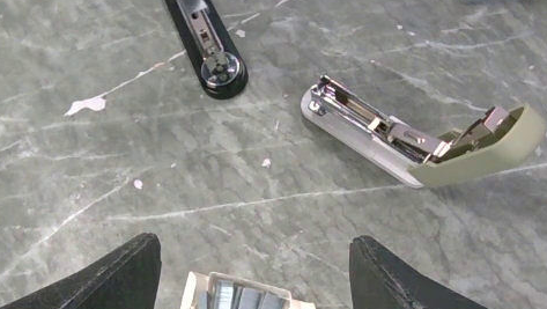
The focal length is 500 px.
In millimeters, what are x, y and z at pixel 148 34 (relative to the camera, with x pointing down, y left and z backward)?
(-97, 102, -415)

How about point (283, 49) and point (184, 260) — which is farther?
point (283, 49)

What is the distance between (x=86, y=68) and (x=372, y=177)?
9.64 inches

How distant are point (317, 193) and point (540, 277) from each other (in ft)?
0.490

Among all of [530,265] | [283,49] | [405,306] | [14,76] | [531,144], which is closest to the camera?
[405,306]

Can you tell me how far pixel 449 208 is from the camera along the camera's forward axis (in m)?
0.329

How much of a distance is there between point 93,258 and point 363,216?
0.625 feet

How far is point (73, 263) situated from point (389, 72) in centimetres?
26.5

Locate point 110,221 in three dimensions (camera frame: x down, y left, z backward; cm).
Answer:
(4.8, 11.7, -35.8)

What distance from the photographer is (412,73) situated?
0.369 metres

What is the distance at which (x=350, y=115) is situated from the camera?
340 mm

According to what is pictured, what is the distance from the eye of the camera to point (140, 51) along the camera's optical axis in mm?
410

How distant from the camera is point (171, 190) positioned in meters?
0.361

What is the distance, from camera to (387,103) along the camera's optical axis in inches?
14.31

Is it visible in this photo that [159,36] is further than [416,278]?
Yes

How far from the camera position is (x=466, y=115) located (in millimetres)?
352

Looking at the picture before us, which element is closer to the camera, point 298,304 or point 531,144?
point 531,144

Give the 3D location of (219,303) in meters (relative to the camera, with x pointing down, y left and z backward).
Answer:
(0.095, 0.035, -0.314)

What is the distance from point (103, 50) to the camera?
0.415 meters

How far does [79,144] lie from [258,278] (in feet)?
0.573

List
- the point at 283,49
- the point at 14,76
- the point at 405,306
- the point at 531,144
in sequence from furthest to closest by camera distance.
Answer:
the point at 14,76
the point at 283,49
the point at 531,144
the point at 405,306

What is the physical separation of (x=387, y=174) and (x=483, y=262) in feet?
0.272

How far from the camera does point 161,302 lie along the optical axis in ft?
1.085
